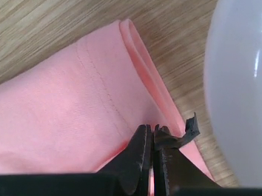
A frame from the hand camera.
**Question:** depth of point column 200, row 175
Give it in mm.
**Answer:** 84

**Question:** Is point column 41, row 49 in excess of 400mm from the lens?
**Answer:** no

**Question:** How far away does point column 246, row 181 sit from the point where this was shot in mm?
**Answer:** 174

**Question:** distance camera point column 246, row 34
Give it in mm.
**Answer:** 142

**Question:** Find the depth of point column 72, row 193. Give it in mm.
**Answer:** 34

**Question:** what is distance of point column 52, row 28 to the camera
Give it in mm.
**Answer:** 165

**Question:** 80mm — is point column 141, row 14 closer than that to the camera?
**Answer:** no

